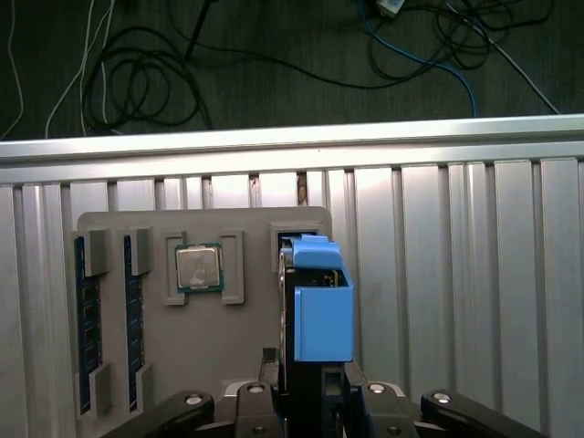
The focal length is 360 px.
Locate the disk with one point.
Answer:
[286, 237]

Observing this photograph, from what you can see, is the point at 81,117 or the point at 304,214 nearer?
the point at 304,214

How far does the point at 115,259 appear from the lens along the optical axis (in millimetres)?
293

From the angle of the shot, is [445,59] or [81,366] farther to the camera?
[445,59]

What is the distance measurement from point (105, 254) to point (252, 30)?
1056 millimetres

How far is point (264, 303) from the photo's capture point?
0.970 feet

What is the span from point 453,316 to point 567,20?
1331 millimetres

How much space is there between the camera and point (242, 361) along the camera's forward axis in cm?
29.7

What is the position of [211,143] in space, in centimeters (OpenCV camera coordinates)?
(-6.7, -6.7, 30.0)

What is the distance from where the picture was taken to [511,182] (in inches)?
11.99

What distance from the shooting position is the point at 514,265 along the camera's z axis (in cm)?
30.6

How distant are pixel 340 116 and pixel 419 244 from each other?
2.976ft

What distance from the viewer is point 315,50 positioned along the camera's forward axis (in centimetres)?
113.6

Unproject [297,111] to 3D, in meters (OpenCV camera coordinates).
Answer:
(0.018, -0.353, 1.135)

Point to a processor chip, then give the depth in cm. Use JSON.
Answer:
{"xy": [197, 269], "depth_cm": 28.2}

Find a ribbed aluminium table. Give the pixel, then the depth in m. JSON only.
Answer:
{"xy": [456, 273], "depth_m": 0.306}

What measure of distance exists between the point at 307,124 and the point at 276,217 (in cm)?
89.8

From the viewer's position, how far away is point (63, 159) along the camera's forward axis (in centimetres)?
30.1

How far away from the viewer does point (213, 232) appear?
11.45 inches

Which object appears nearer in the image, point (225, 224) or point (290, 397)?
point (290, 397)

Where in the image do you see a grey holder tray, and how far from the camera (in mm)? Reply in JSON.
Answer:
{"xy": [245, 347], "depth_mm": 296}
